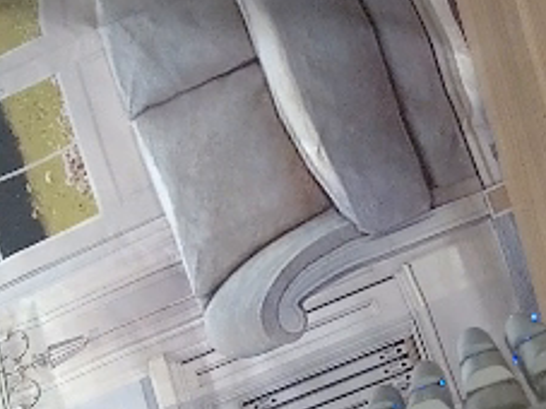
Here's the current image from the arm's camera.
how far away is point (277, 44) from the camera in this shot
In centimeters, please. 59.3 cm
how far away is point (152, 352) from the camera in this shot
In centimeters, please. 56.5 cm
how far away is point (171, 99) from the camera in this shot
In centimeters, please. 60.5 cm
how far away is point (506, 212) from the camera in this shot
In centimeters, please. 51.8 cm
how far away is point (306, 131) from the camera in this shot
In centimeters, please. 56.4 cm
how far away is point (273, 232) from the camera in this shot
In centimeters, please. 56.1 cm
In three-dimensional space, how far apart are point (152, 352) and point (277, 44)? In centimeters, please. 32.4 cm
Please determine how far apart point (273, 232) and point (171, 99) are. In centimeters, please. 17.0 cm
